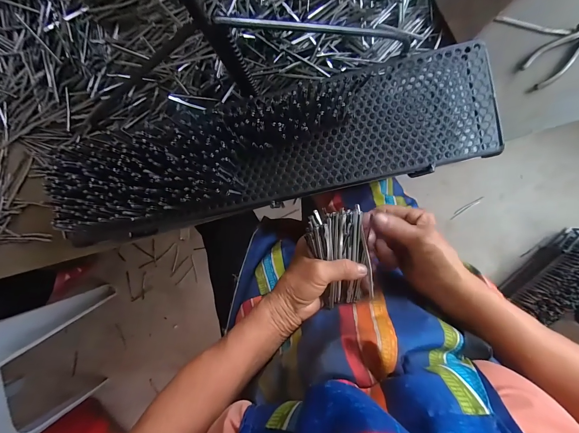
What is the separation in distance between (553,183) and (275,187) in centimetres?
100.5

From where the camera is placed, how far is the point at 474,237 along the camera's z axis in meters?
0.919

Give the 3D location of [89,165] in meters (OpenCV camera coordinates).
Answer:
(-0.258, -0.066, 0.360)

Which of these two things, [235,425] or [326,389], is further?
[235,425]

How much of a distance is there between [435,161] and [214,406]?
1.275ft

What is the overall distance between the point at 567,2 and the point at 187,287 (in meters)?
1.149

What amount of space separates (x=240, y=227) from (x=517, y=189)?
0.921m

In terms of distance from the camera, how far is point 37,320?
79.5 centimetres

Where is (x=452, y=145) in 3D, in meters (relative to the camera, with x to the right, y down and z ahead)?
(0.211, -0.092, 0.362)

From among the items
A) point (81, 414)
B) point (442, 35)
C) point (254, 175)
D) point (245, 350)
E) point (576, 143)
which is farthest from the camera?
point (81, 414)

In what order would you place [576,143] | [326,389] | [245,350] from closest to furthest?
[326,389] → [245,350] → [576,143]

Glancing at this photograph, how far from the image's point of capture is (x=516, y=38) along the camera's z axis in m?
0.416

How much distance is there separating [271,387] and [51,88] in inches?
22.81

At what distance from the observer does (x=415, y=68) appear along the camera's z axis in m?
0.360

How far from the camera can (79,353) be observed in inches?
41.48

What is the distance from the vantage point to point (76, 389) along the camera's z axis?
1060 mm

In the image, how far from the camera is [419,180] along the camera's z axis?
92.5cm

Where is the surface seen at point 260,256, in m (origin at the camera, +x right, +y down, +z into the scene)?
(-0.052, 0.073, 0.503)

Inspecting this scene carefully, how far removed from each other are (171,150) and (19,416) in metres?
1.312

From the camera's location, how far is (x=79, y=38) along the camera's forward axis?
1.479 feet

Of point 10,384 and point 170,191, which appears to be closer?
point 170,191

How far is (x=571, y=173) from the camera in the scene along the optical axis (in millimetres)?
876

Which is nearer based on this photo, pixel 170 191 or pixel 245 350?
pixel 245 350
